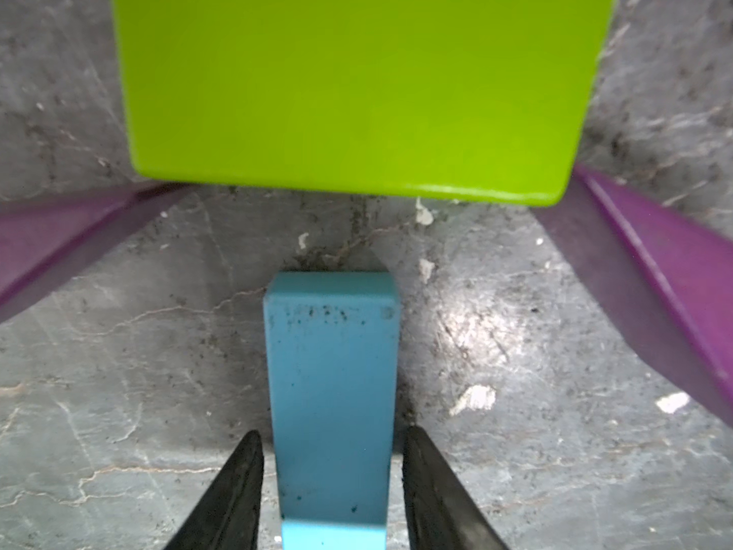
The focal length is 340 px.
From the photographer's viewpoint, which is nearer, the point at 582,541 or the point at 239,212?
the point at 239,212

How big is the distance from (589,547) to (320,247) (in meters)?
0.124

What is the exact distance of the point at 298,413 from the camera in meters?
0.075

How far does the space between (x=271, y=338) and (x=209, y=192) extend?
3.4 cm

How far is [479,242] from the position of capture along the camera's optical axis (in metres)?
0.081

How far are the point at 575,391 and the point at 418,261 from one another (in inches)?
2.15

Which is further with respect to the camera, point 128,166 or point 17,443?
point 17,443

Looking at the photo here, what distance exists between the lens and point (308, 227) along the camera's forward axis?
3.03 inches

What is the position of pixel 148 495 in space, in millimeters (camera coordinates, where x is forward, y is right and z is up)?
(103, -70, -65)

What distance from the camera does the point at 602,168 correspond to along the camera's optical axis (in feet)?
0.252

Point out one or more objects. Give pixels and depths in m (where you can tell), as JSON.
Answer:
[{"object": "green block", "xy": [362, 80]}, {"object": "light-blue bar", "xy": [331, 392], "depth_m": 0.074}]

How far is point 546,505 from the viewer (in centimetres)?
11.1

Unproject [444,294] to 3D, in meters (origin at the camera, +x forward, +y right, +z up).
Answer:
(0.085, 0.018, -0.004)

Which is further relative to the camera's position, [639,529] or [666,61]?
[639,529]

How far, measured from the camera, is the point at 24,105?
64 millimetres

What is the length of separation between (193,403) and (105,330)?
3.0 centimetres

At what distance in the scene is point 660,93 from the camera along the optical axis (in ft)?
0.238

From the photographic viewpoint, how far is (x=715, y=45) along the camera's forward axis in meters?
0.070
